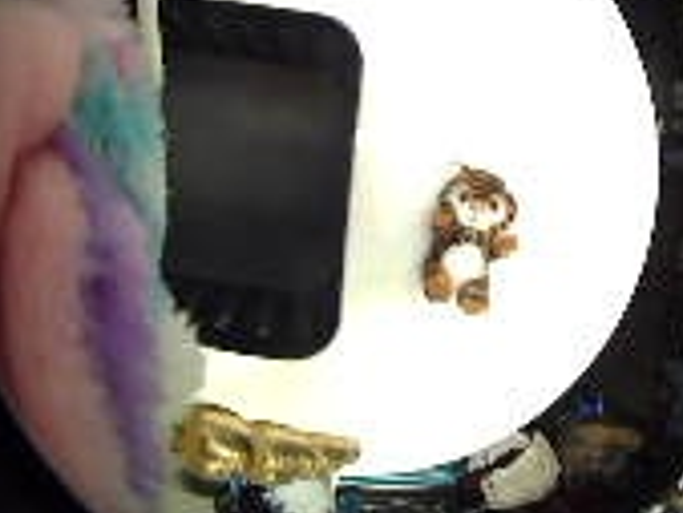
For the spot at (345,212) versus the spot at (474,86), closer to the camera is the spot at (345,212).
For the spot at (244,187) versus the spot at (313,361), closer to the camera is the spot at (244,187).
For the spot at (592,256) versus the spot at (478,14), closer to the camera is the spot at (478,14).
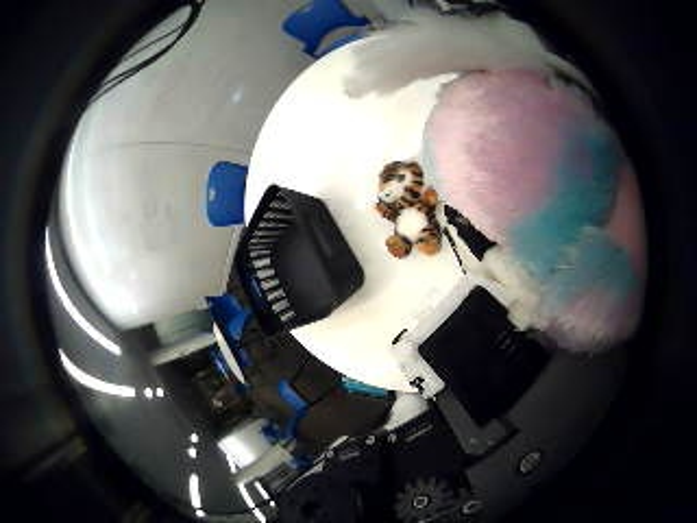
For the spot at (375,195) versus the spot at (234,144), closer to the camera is the spot at (375,195).
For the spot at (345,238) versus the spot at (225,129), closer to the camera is the spot at (345,238).
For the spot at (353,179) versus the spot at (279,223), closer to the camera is the spot at (353,179).
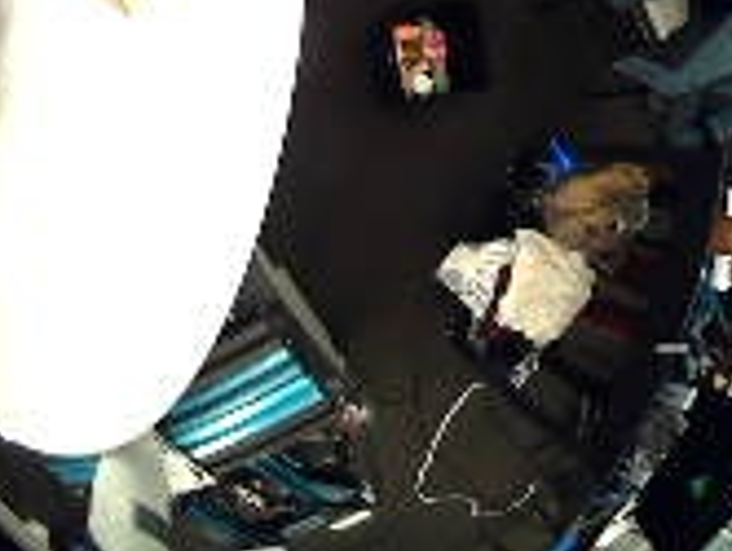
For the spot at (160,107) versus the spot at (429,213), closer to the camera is the spot at (160,107).
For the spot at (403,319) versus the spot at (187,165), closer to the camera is the spot at (187,165).
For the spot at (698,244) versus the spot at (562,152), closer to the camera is the spot at (698,244).
